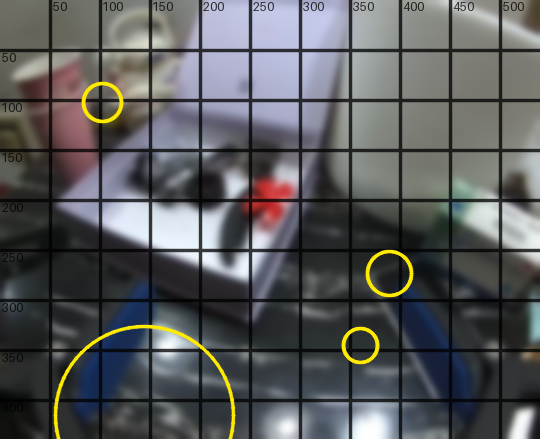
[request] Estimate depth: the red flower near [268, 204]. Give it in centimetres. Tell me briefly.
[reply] 34cm or so.
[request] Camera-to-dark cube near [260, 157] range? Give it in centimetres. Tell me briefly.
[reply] The camera is 38cm from the dark cube near [260, 157].
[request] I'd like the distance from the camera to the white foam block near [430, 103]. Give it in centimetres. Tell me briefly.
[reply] The depth is 25cm.
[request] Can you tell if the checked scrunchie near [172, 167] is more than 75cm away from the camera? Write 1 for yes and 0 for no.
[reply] 0
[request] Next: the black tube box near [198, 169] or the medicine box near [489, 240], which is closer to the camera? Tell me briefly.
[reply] That's the medicine box.
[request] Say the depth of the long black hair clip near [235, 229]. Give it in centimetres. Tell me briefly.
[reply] Looks like 32cm.
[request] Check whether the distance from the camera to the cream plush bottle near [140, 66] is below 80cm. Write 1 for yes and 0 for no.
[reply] 1
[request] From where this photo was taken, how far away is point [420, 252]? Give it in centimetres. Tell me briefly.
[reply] It's about 31cm away.
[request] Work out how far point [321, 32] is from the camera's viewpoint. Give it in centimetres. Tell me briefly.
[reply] It's about 37cm away.
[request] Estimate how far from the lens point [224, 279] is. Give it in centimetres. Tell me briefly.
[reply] About 24cm.
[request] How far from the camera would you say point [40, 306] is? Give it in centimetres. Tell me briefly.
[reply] The camera is 26cm from point [40, 306].
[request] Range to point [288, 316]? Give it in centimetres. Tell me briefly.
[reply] The camera is 28cm from point [288, 316].
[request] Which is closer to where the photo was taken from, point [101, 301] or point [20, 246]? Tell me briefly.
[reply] Pretty sure it's point [20, 246].
